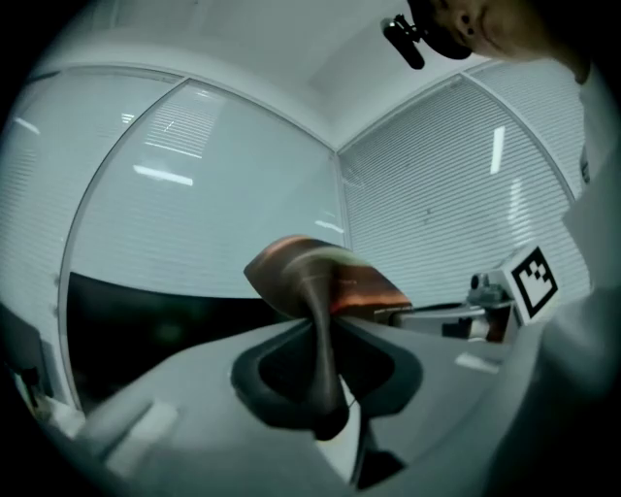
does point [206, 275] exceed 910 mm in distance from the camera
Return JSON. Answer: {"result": false}
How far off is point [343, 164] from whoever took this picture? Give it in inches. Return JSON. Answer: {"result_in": 39.9}
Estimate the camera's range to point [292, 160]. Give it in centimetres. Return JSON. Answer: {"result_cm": 75.1}
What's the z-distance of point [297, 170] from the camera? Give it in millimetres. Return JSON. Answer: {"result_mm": 759}
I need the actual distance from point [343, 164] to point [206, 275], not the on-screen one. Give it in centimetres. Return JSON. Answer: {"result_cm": 110.2}
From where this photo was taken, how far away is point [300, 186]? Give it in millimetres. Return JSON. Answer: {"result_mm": 742}
